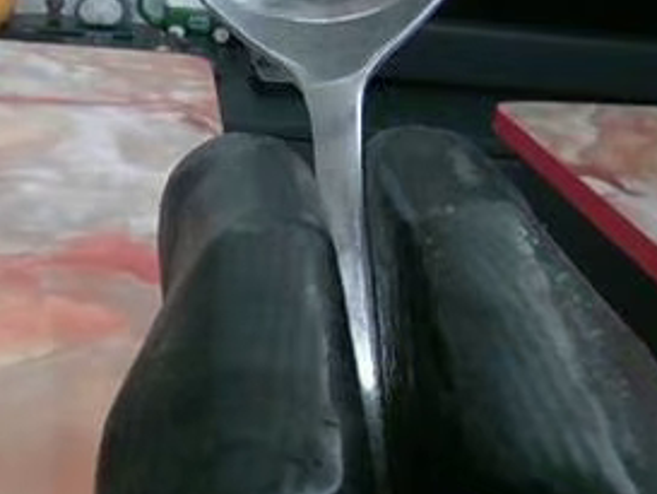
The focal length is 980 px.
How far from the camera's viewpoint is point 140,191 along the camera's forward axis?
0.522 metres

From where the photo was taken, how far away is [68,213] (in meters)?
0.484

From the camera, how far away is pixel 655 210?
1.975 feet

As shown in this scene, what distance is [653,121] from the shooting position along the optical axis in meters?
0.781

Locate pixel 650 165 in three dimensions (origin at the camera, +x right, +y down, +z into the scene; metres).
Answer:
(0.216, -0.057, 0.680)

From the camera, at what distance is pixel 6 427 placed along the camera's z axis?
327mm

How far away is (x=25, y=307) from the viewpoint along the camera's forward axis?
0.397 metres

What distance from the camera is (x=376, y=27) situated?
0.111m

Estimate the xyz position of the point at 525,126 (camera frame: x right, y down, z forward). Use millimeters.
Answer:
(143, -91, 731)

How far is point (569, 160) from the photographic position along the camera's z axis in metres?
0.673

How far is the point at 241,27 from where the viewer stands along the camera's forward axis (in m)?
0.112
